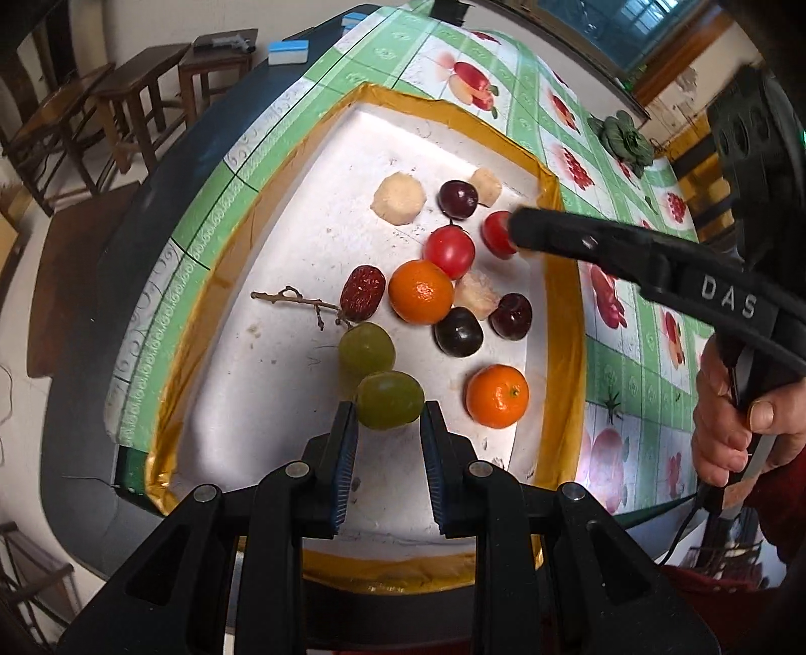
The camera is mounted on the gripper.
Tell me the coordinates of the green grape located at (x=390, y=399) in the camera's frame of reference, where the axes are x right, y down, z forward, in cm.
[0.1, 2.5, 11.0]
